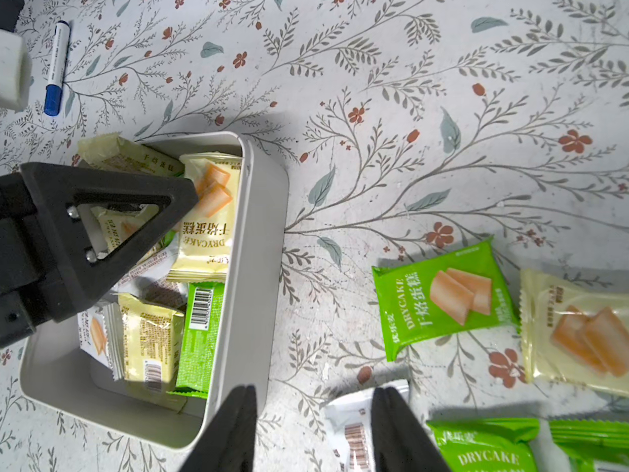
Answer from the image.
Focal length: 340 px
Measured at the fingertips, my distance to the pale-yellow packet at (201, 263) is one hundred fifty-six millimetres.
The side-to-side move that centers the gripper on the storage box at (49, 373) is two hundred sixteen millimetres left.
